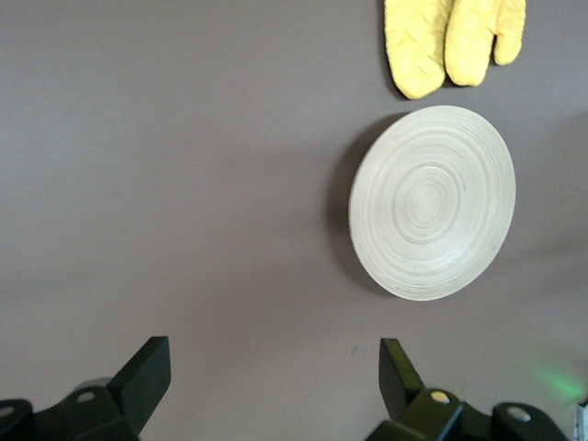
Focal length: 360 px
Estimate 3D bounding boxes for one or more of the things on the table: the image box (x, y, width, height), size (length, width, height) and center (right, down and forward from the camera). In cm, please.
- white round plate: [349, 106, 166, 194]; [28.8, 28.3, 4.6]; [21.2, -2.3, 55.7] cm

